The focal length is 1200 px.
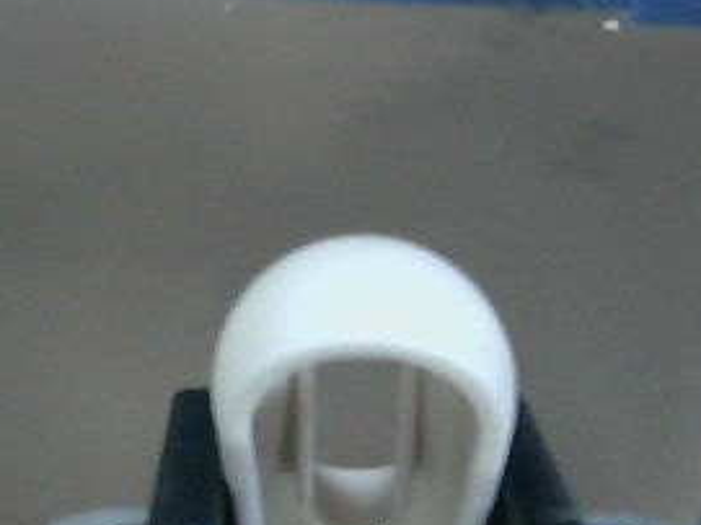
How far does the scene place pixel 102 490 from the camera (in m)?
0.284

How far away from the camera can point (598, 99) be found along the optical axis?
241 mm

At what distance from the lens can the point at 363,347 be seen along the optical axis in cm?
12.7

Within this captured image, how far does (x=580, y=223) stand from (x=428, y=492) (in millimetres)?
118

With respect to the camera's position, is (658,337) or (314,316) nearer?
(314,316)

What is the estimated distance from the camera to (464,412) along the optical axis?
0.135 metres

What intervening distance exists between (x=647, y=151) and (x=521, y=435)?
0.390 ft

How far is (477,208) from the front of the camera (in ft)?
0.826

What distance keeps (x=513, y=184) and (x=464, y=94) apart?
0.022 meters

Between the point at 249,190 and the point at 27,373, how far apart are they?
70 millimetres

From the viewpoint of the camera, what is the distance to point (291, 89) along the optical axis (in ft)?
0.795

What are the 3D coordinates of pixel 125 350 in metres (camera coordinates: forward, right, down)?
(0.269, -0.051, 0.020)

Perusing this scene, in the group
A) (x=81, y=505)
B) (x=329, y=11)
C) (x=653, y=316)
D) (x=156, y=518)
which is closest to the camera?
(x=156, y=518)

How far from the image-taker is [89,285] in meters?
0.263

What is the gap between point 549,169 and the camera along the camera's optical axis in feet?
0.813

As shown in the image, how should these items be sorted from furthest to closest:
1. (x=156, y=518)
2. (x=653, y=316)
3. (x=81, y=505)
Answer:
(x=81, y=505), (x=653, y=316), (x=156, y=518)

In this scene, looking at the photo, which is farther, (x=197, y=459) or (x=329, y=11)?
(x=329, y=11)

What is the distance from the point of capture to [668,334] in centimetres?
26.2

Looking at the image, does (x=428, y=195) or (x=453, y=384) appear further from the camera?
(x=428, y=195)

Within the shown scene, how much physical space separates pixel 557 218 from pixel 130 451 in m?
0.112

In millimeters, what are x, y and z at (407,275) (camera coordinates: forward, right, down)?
(133, 6, 1)

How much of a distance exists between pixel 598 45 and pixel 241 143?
7.4cm

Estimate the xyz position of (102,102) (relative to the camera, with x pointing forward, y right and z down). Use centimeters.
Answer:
(24.5, -5.2, -3.3)
